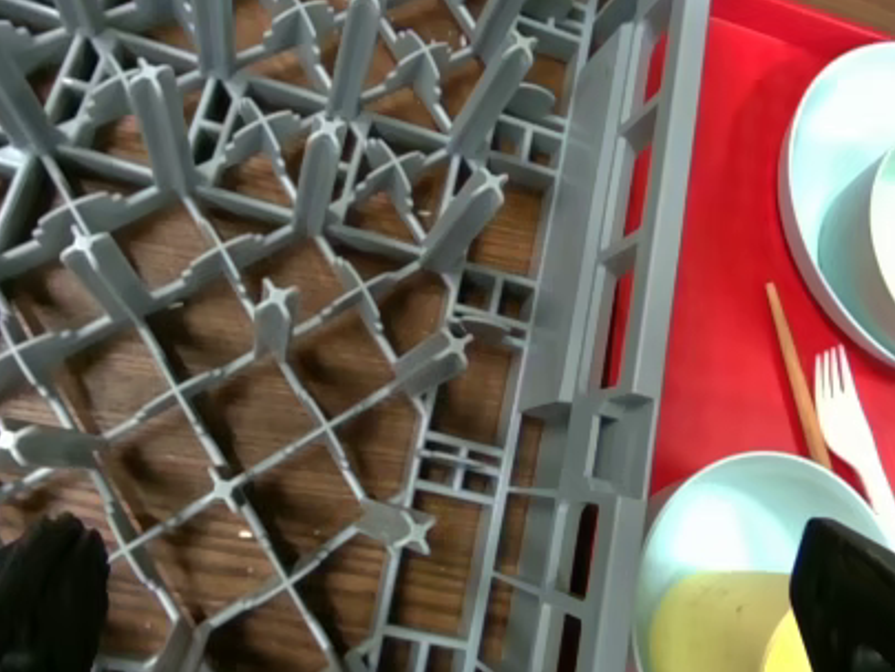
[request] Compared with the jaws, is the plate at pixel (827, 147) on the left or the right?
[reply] right
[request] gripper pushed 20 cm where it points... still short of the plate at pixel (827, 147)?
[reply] Yes.
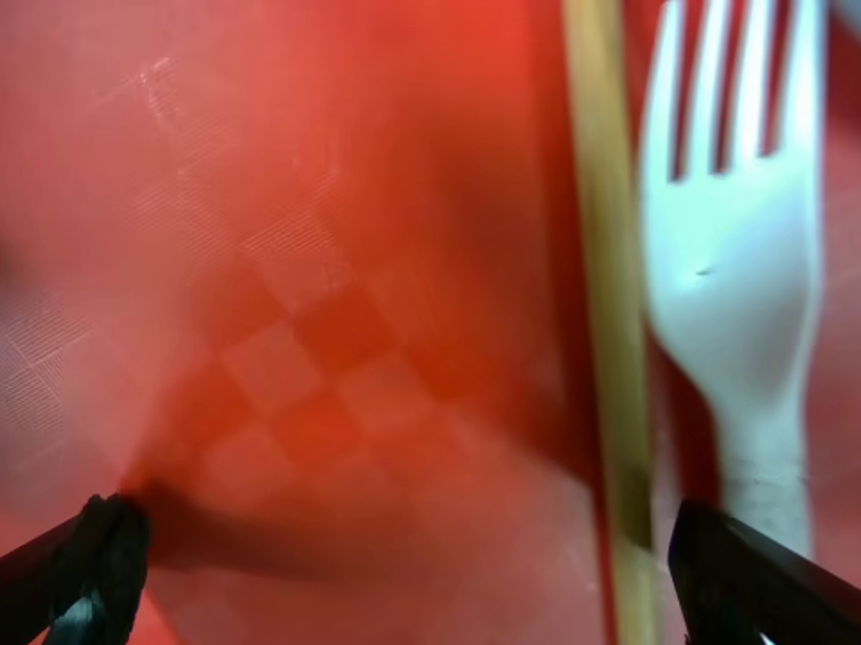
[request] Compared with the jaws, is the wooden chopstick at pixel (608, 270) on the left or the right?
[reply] right
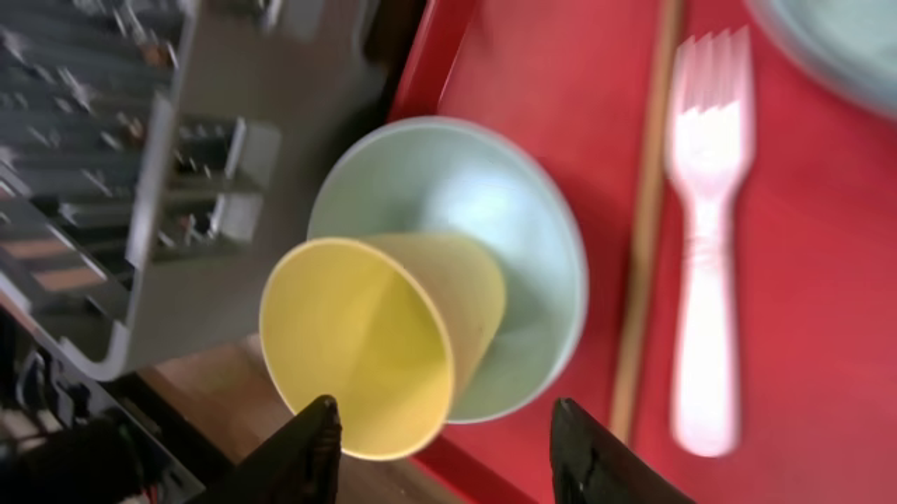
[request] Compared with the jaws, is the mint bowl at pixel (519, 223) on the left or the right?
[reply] right
